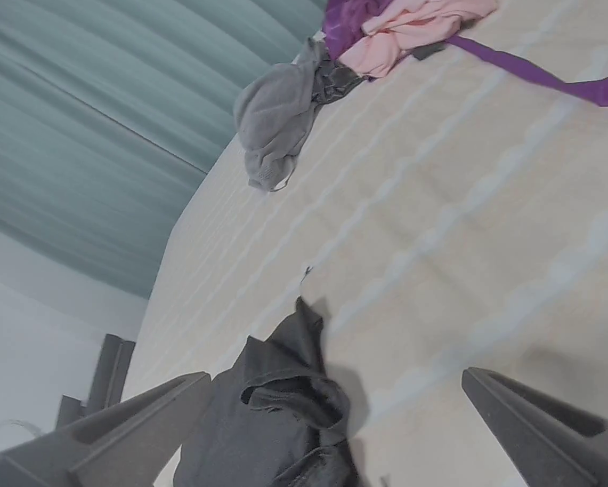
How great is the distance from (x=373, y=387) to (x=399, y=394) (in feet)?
0.07

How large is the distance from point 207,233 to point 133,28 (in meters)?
1.32

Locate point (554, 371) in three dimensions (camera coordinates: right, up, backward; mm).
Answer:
(112, -59, -88)

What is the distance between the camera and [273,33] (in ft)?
4.06

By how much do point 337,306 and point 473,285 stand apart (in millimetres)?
115

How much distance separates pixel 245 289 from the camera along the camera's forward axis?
38.7cm

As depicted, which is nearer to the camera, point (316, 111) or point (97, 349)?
point (316, 111)

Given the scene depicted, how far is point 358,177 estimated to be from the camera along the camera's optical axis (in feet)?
0.93

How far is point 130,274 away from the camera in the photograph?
231.3 cm

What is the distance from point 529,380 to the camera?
0.315 feet

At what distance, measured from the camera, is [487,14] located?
0.21 metres

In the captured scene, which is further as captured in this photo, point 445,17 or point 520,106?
point 445,17

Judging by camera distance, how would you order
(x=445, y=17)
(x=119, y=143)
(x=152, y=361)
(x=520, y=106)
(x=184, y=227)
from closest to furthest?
(x=520, y=106), (x=445, y=17), (x=152, y=361), (x=184, y=227), (x=119, y=143)

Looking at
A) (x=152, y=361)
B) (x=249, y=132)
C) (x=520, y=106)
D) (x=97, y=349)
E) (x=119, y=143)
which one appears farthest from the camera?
(x=97, y=349)

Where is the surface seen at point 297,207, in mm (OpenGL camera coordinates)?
(-9, 47, -365)

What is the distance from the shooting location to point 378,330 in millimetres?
184

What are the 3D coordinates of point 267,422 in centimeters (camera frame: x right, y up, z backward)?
(-3.3, -15.0, -21.0)

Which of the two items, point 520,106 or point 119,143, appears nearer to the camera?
point 520,106

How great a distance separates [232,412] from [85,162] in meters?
2.04

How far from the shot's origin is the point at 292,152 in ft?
1.50

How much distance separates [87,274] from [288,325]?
9.393ft

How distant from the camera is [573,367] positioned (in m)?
0.08

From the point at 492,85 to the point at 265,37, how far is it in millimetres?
1470
